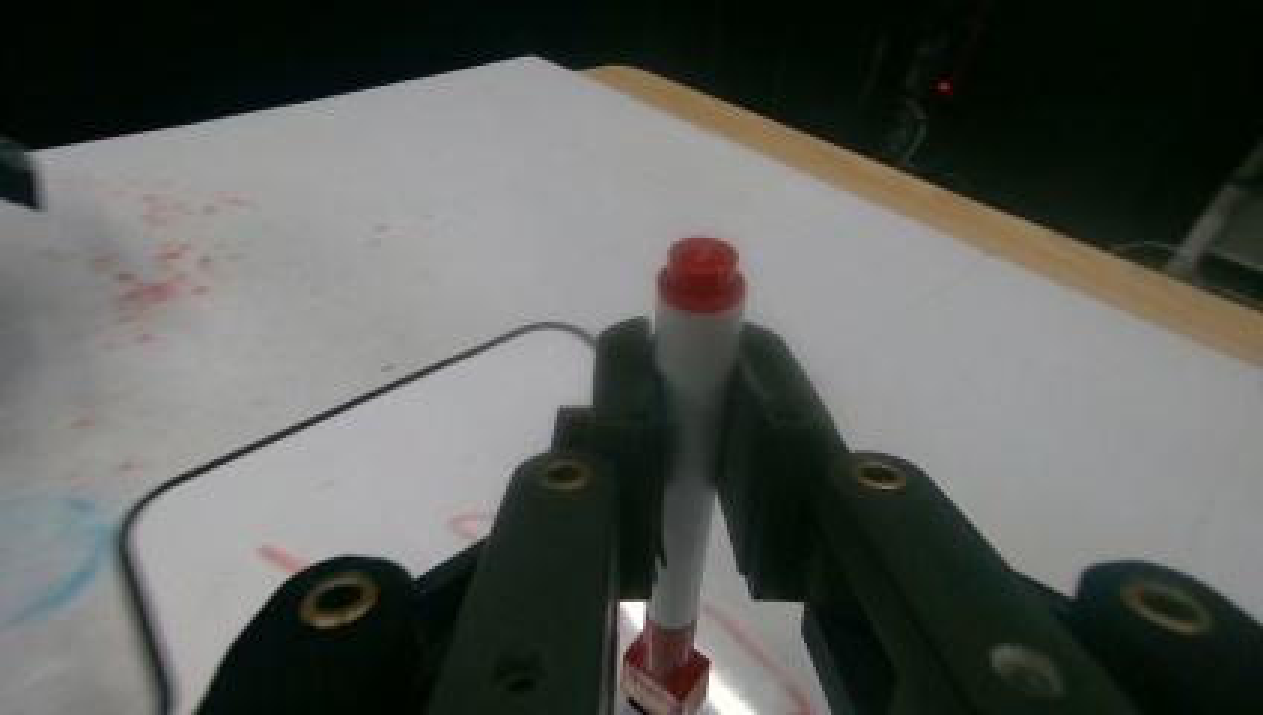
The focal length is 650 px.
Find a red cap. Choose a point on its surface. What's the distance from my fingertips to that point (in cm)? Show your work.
Where the fingertips would meet: at (681, 395), depth ≈ 11.2 cm
Red cap: at (698, 278), depth ≈ 8.1 cm
Forward = object depth − fingertip depth = 8.1 − 11.2 = -3.1 cm
Right of the fingertips ≈ 0.0 cm
Down from the fingertips ≈ -1.6 cm
Distance = √(forward² + right² + down²) = √((-3.1)² + 0.0² + (-1.6)²) = 3.5 cm
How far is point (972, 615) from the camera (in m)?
0.05
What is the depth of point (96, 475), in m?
0.20
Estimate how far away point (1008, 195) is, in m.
1.59
